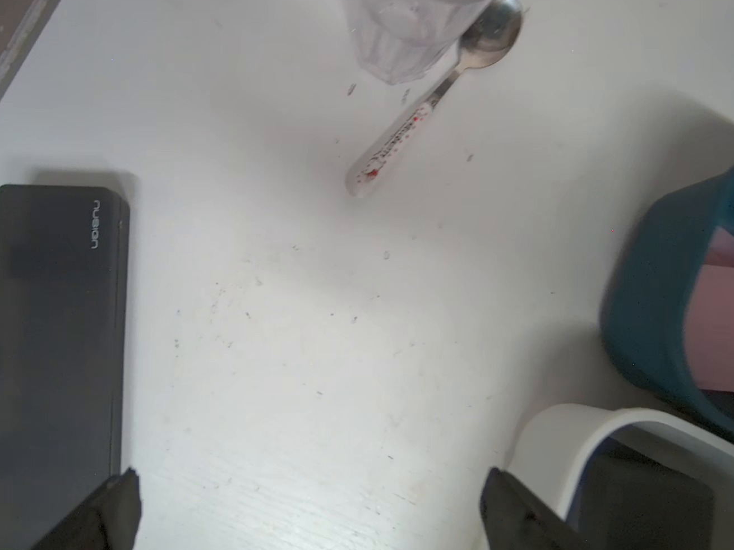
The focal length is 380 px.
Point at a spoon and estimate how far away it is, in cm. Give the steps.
Position in the image: (488, 38)
Opposite edges: (353, 194), (520, 3)
Apparent size = √((520 - 353)² + (194 - 3)²) = 254 px
Real size ≈ 17.3 cm
Depth = focal length × real size / apparent size = 380 × 17.3 / 254 = 25.9 cm
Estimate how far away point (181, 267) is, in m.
0.253
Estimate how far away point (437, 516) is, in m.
0.257
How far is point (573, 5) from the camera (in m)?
0.295
